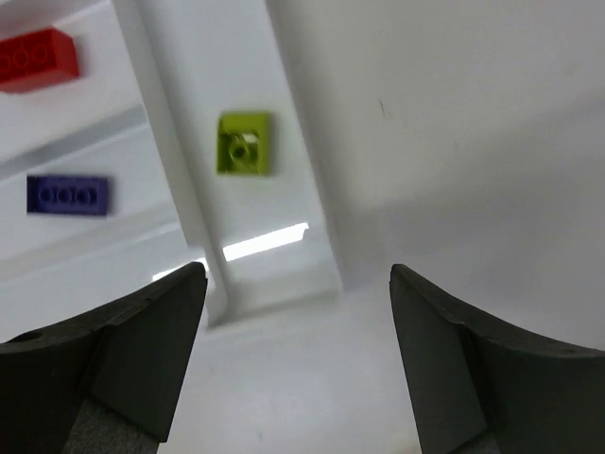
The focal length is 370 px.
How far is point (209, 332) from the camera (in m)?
0.28
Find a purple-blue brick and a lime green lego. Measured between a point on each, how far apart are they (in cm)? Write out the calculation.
Purple-blue brick: at (53, 194), depth ≈ 28.1 cm
Lime green lego: at (242, 148), depth ≈ 25.2 cm
Difference in the image plane ≈ 15.3 cm
Depth difference = 28.1 − 25.2 = 2.9 cm
Straight-line distance = √(difference in the image plane² + depth difference²) = √(15.3² + 2.9²) = 15.6 cm
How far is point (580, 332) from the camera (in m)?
0.24
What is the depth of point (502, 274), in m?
0.25
